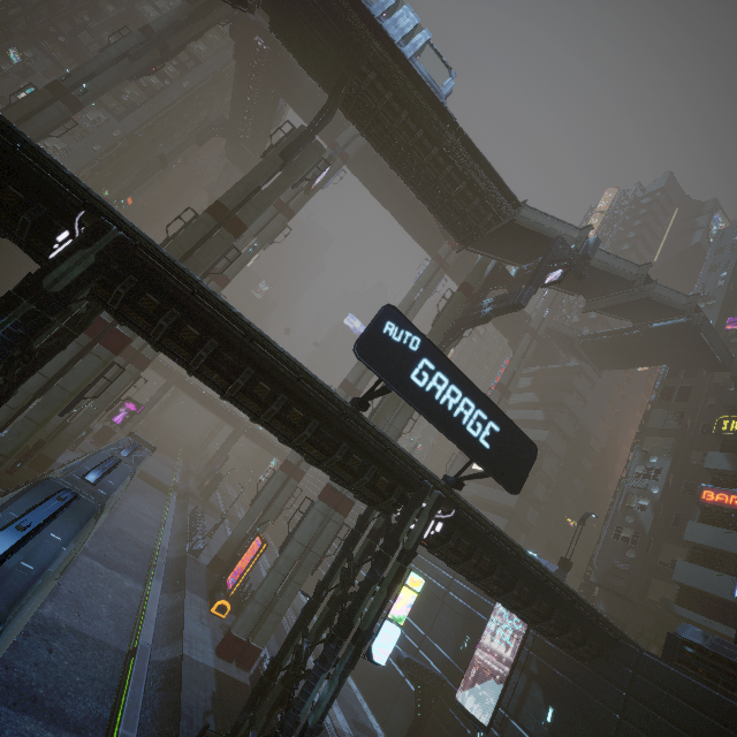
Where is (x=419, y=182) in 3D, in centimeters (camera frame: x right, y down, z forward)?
(324, -1174, 2327)

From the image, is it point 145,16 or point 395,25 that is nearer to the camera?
point 395,25

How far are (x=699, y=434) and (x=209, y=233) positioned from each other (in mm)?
42947

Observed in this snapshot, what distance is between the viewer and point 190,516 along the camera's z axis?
3809 centimetres

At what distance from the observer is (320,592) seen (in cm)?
1472

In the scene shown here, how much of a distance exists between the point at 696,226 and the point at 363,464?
69.7 metres

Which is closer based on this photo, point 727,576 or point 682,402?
point 727,576

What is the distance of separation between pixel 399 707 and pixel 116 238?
3022cm

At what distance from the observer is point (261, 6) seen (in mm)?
22297

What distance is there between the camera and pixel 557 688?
18.1m

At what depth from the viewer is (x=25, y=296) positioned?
31.4ft

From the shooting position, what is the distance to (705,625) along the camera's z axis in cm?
2275

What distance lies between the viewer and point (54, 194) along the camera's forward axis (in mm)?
9516

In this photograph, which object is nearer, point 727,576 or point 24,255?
point 727,576

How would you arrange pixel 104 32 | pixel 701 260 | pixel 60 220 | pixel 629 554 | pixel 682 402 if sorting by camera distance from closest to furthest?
pixel 60 220 < pixel 629 554 < pixel 682 402 < pixel 104 32 < pixel 701 260

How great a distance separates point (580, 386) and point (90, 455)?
55.2 m

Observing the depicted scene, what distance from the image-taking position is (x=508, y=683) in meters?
19.5

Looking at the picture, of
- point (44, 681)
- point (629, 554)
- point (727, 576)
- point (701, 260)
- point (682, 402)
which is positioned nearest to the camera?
point (44, 681)

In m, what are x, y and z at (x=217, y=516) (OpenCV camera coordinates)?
(-19.40, 18.96, 47.22)

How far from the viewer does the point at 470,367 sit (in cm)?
7575

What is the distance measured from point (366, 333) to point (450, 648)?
2379 centimetres

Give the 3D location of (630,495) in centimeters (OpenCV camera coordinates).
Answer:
(2322, 1128, 3266)

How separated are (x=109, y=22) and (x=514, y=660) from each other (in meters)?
76.5
